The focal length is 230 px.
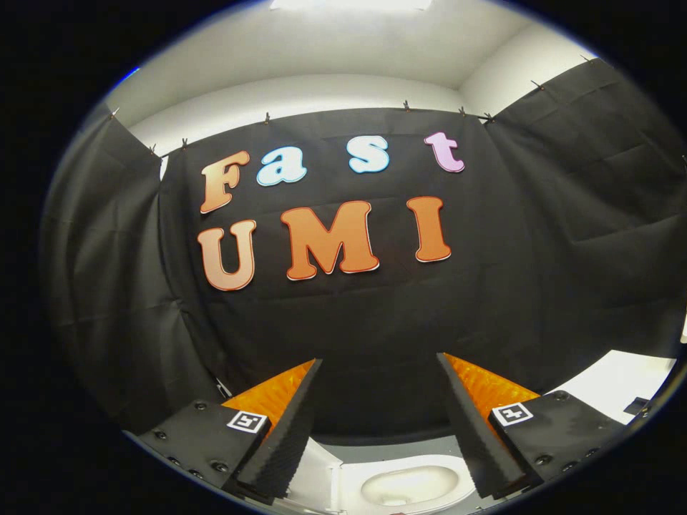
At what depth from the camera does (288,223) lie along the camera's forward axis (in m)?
0.978

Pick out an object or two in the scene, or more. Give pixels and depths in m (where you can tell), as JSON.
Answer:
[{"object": "black cloth wall", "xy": [378, 315], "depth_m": 0.907}, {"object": "toilet", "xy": [407, 483]}]

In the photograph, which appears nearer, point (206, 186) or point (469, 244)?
point (469, 244)

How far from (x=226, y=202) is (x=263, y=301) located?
59.1cm

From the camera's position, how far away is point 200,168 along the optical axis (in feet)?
3.706

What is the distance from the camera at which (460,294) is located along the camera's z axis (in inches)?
35.43

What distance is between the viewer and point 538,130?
82.8 cm

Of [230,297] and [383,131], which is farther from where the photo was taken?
[383,131]

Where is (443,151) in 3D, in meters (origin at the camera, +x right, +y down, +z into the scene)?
(0.537, -0.703, 1.114)

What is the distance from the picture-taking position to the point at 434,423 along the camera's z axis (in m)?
0.826

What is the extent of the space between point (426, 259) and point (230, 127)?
6.135 ft

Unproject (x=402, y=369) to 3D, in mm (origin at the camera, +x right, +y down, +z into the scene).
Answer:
(238, 552, 876)

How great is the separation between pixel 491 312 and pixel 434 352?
1.112 feet

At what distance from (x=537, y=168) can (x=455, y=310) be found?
1.045 meters

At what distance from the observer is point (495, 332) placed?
0.847 meters

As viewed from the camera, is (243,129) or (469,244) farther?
(243,129)

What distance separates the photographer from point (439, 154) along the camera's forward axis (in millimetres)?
1104

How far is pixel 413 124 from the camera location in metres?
1.186
